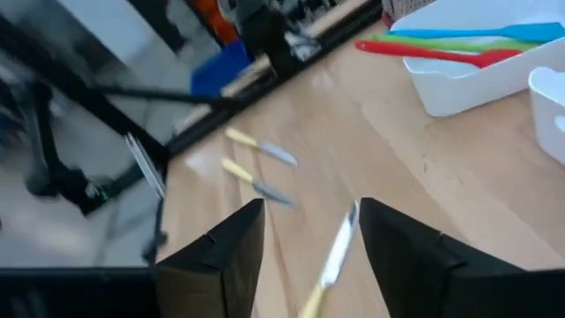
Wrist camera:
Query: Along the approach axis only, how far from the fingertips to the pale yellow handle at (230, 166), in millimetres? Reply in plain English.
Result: Only counting the approach direction, the pale yellow handle at (230, 166) is forward of the fingertip plane by 399 millimetres.
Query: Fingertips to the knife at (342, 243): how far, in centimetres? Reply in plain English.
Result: The knife at (342, 243) lies roughly 24.1 centimetres from the fingertips.
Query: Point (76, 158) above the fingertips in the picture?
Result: Yep.
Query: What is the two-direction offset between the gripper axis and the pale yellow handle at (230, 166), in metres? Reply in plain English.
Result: The sideways and vertical offset from the gripper's axis to the pale yellow handle at (230, 166) is 0.110 metres left and 0.140 metres down.
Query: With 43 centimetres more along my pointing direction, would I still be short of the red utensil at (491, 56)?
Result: nope
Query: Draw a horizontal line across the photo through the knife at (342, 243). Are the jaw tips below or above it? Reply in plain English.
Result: The jaw tips appear above the knife at (342, 243) in the photo.
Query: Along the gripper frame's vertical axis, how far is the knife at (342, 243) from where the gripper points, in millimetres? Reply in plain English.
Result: For the arm to point straight at the knife at (342, 243), its up/down shift in the gripper's own frame is 149 millimetres down.
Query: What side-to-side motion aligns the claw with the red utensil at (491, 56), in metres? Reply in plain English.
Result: Lining my fingers up with the red utensil at (491, 56) takes a sideways move of 0.231 metres right.
